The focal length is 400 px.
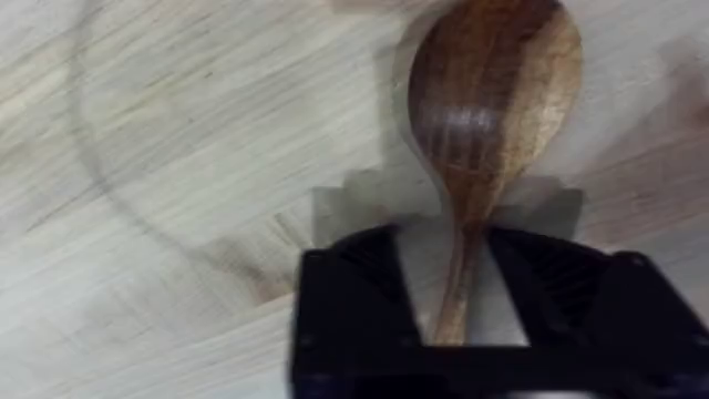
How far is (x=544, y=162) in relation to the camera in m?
0.19

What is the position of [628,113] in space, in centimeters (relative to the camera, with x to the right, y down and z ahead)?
(12.6, -4.1, 18.3)

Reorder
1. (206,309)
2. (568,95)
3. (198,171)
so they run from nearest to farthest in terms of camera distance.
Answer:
(568,95)
(198,171)
(206,309)

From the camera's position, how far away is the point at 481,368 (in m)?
0.10

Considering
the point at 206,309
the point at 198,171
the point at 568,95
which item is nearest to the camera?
the point at 568,95

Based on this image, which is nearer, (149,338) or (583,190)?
(583,190)

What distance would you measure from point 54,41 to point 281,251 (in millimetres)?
135

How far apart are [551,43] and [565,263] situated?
0.285 feet

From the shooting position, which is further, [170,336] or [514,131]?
[170,336]

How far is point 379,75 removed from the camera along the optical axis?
0.575 ft

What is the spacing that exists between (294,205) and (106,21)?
11.0 cm

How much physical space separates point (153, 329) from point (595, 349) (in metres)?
0.22

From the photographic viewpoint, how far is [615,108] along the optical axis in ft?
0.60

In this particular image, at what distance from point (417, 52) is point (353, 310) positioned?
10.2 centimetres

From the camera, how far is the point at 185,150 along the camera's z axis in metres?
0.19

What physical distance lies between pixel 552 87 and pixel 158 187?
0.603 ft

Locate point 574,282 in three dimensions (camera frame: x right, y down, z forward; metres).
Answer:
(0.085, 0.030, 0.154)

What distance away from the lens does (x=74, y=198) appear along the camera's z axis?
0.653 feet

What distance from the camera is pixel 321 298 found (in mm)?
135

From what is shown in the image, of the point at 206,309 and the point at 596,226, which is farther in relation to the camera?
the point at 206,309

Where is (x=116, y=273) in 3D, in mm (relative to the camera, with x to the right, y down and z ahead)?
(-126, 37, 217)

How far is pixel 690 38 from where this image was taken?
0.556 feet

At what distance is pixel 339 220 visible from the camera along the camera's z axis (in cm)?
20.4
